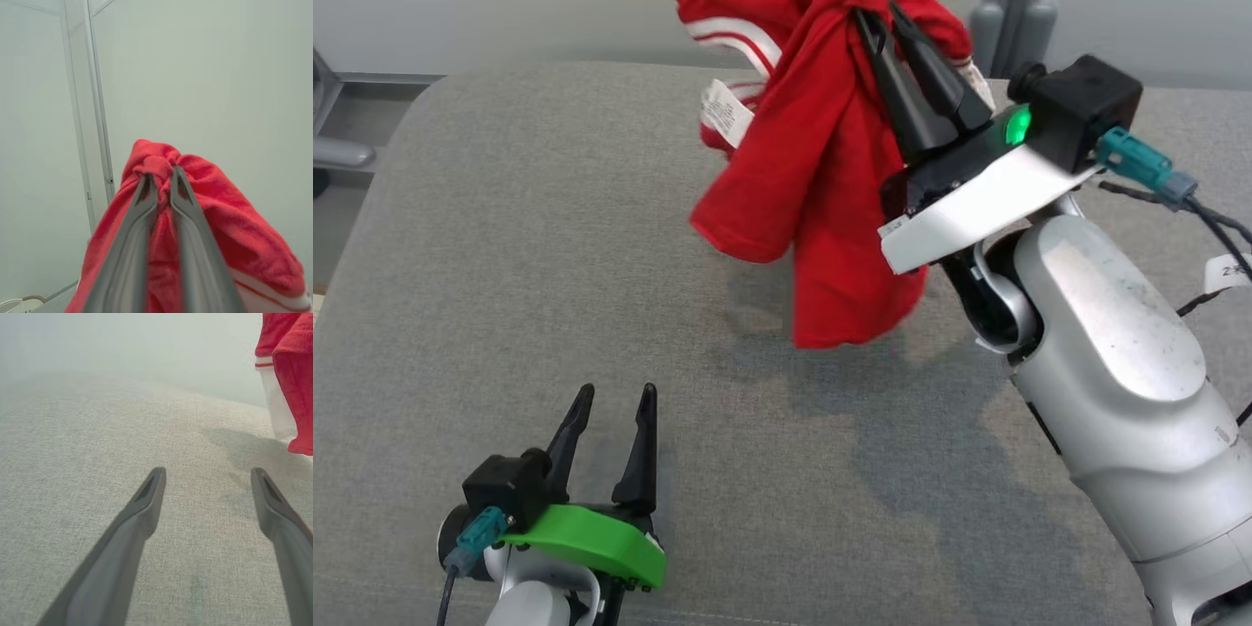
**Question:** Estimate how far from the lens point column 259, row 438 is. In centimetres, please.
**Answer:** Approximately 29.3 cm.

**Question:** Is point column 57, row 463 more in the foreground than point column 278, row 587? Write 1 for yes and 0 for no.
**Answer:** 0

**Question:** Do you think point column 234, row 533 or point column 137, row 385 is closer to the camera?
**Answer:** Point column 234, row 533.

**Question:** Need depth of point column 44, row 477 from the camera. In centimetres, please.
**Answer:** Approximately 21.6 cm.

